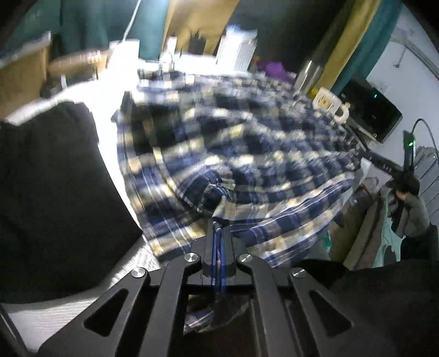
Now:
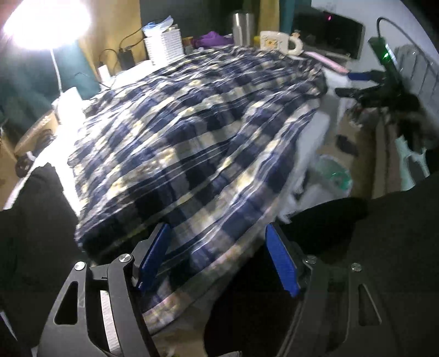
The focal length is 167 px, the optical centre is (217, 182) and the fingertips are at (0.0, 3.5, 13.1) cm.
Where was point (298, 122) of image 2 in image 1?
[336, 185]
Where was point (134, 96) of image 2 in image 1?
[199, 89]
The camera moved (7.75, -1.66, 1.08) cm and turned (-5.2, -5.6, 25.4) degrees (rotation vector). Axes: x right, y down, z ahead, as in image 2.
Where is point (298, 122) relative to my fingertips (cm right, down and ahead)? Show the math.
Same point in image 1: (336, 185)
Lens distortion: too large to triangulate
Estimated depth: about 15.7 cm
Right of the camera: about 8.8 cm
Down from the camera: about -6.5 cm
From the fingertips = (right, down, depth) - fingertips = (8.8, -6.5, 15.7) - (0.0, 3.5, 13.1) = (8.8, -10.0, 2.6) cm
Between the fingers? no
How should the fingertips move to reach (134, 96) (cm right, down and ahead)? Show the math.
Same point in image 1: (199, 89)
Lens distortion: too large to triangulate
Estimated depth: about 24.5 cm
Right of the camera: about -15.0 cm
Down from the camera: about -15.4 cm
From the fingertips = (right, down, depth) - fingertips = (-15.0, -15.4, 24.5) - (0.0, 3.5, 13.1) = (-15.0, -18.9, 11.4) cm
Between the fingers? no
